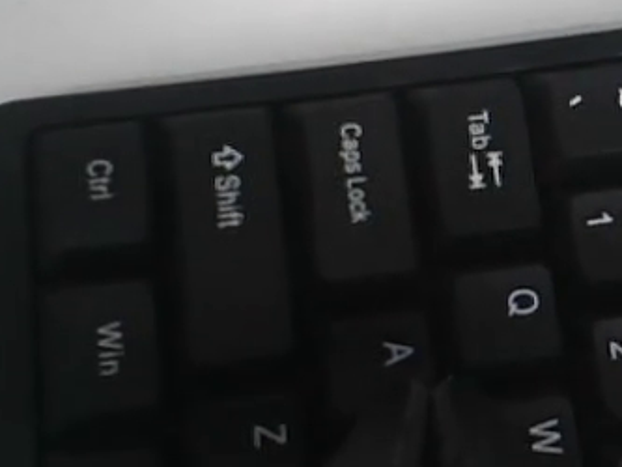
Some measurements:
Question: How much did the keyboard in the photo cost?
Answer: Can't tell from the photo

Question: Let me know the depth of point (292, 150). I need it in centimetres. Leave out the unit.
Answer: 13.9

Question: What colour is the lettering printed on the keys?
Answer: White or light grey

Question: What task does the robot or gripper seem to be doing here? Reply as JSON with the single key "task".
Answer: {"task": "reaching over a keyboard, possibly to press a key"}

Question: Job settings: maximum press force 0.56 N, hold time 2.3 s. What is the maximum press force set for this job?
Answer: 0.56 N

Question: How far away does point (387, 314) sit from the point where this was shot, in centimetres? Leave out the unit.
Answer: 13.1

